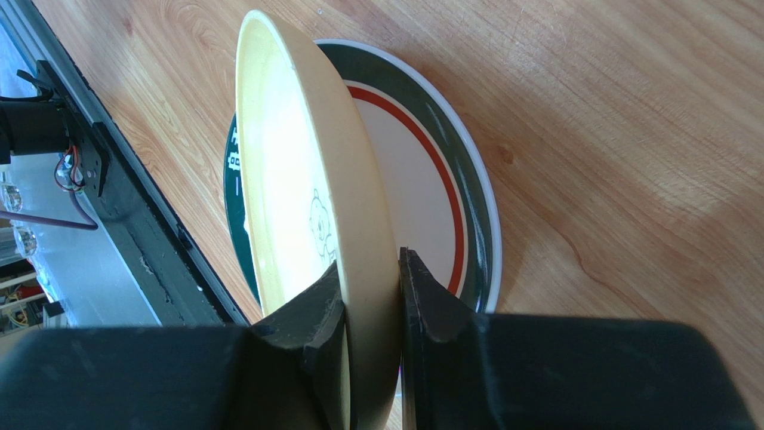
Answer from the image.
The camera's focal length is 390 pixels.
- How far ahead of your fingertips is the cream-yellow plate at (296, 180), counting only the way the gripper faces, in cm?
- 8.2 centimeters
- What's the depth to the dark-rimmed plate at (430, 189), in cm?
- 18.1 centimeters
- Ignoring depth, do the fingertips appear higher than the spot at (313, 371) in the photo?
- yes
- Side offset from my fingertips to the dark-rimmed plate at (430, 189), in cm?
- right: 2.6 centimeters
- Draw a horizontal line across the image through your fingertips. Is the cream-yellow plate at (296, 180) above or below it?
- above
